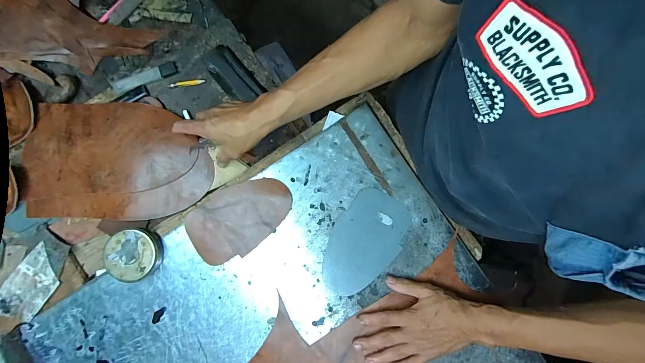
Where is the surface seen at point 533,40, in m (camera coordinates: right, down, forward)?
(0.129, -0.086, 0.183)

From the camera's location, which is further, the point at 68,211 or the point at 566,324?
the point at 68,211

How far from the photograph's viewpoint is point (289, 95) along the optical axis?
38.0cm

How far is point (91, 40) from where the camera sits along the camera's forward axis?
1.781 ft

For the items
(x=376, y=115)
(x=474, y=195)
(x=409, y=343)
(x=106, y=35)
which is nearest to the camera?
(x=474, y=195)

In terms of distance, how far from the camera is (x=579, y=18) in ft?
0.528

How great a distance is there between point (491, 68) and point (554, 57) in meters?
0.037

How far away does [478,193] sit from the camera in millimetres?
336

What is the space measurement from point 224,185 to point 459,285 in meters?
0.388

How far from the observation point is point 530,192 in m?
0.279

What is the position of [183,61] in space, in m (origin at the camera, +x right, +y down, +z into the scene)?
(-0.246, -0.213, 0.530)

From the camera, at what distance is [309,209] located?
0.465 m

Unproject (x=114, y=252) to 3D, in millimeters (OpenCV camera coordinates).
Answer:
(-303, 103, 435)

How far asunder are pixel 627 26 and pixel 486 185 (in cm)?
19.6

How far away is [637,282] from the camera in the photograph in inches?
9.43

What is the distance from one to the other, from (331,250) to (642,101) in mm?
369

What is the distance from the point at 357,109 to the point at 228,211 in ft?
0.836

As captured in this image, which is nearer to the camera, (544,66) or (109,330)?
(544,66)

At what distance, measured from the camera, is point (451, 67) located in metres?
0.313

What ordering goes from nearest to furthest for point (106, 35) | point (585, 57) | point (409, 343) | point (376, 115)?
point (585, 57)
point (409, 343)
point (376, 115)
point (106, 35)

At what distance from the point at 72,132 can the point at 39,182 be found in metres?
0.097

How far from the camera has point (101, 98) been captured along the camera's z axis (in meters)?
0.525
